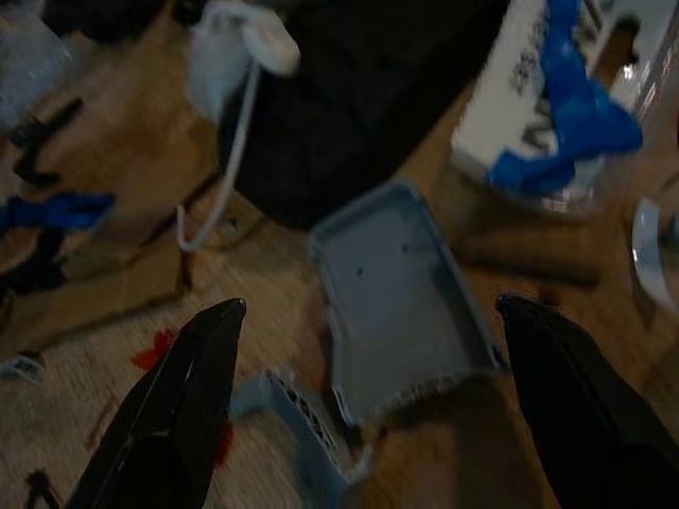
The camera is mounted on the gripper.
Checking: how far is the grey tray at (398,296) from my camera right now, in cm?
14.5 centimeters
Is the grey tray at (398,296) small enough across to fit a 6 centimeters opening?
yep
